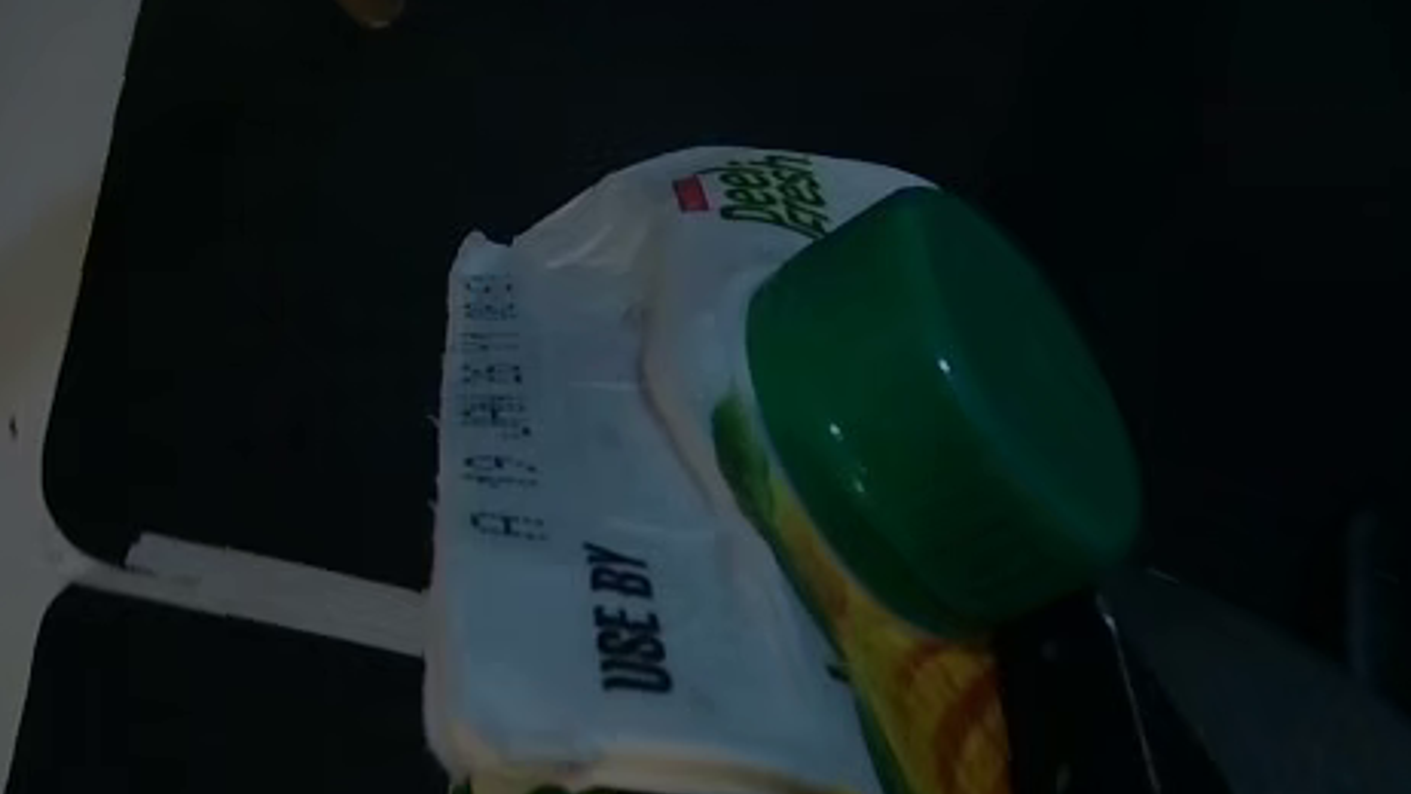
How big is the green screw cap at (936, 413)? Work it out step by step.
Actual size ~ 2.8 cm
Edges: (830, 236), (1050, 603)
Size in the image = sqrt((1050 - 830)**2 + (603 - 236)**2) = 428 px
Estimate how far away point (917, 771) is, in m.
0.070
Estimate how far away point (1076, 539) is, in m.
0.075
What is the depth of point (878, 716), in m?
0.071
